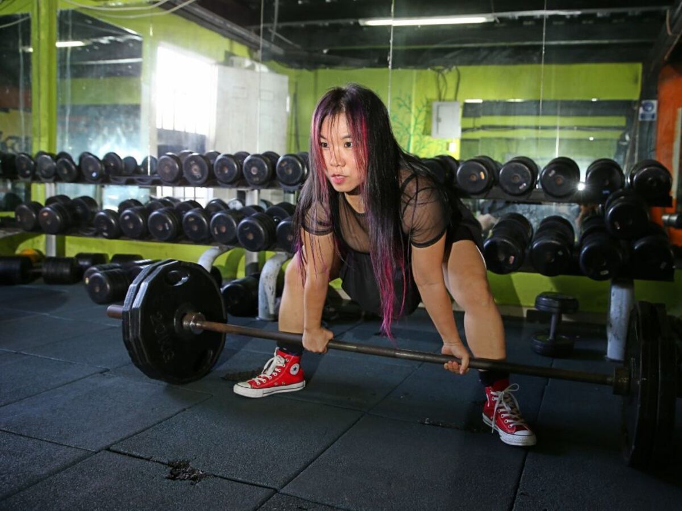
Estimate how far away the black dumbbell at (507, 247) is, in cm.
277.1
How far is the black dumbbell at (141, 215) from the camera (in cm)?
376.0
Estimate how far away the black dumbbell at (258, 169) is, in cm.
351.8
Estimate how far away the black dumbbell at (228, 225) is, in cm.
343.2
